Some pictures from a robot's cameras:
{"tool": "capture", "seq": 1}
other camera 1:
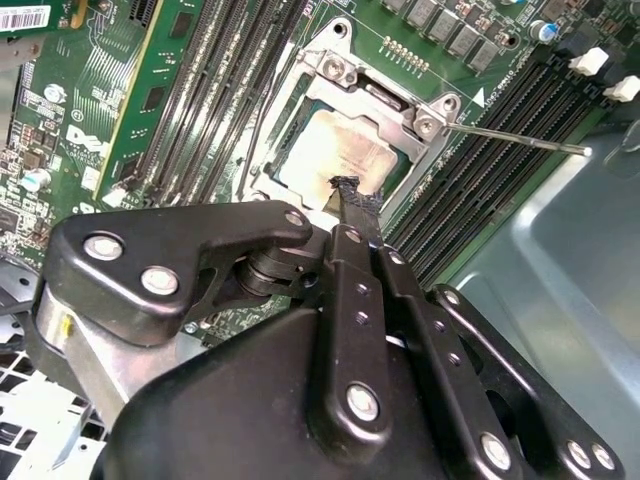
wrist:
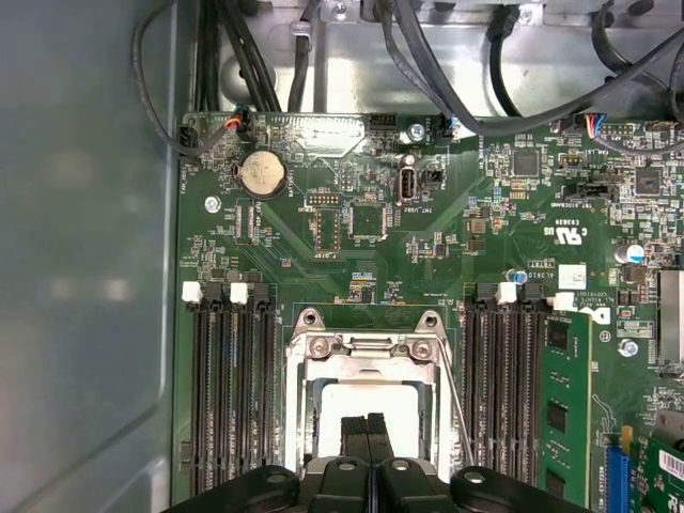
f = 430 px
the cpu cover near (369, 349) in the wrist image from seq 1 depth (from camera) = 7.5 inches
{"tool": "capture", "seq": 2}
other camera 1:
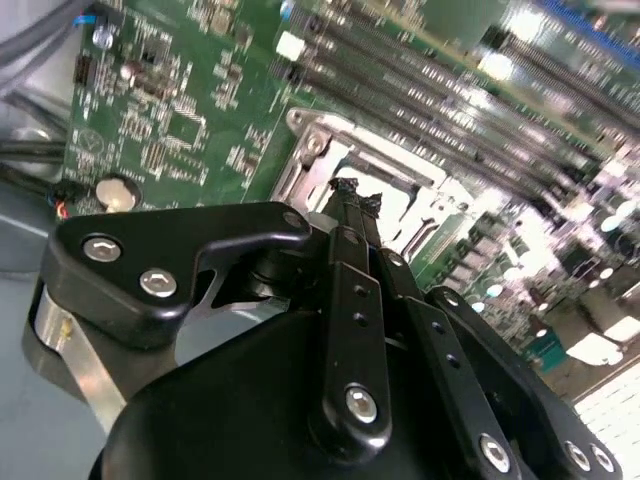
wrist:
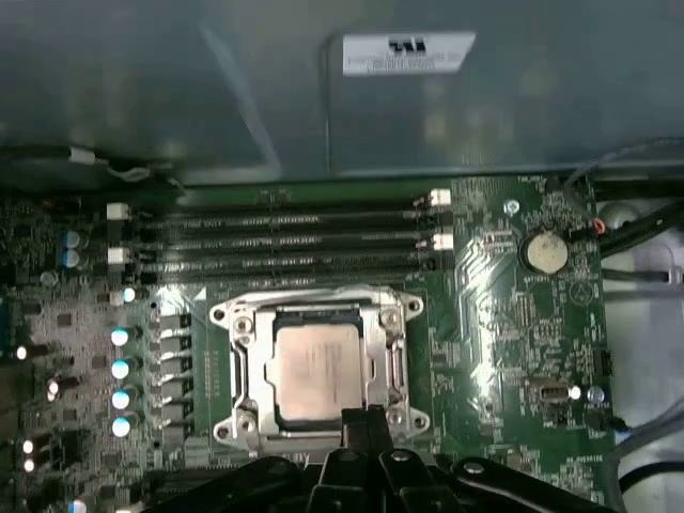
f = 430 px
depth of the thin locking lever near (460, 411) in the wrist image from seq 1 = 7.5 inches
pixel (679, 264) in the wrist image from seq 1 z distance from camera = 7.7 inches
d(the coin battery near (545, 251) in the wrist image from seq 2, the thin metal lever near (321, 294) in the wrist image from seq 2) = 4.3 inches
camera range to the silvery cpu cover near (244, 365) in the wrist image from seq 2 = 7.8 inches
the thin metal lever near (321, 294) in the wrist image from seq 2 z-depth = 8.0 inches
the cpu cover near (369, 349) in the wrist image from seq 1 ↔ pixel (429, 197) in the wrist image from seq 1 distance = 3.0 inches
